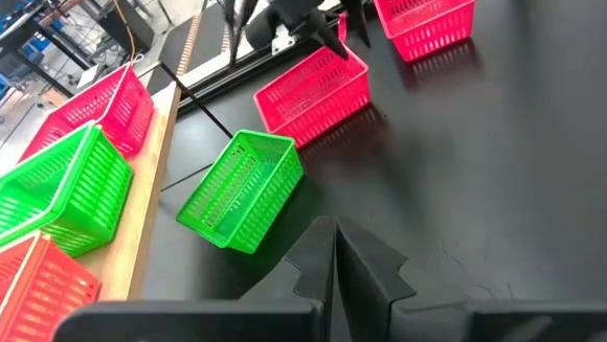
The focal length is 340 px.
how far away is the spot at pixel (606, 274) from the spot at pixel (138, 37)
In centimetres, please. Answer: 408.2
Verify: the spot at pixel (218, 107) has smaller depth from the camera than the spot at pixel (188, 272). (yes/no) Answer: no
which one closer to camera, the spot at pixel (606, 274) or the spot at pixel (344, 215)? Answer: spot at pixel (606, 274)
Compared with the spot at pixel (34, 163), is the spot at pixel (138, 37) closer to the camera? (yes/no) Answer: no
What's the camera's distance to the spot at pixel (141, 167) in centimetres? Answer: 39.0
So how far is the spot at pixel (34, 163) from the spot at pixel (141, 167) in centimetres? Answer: 12.0
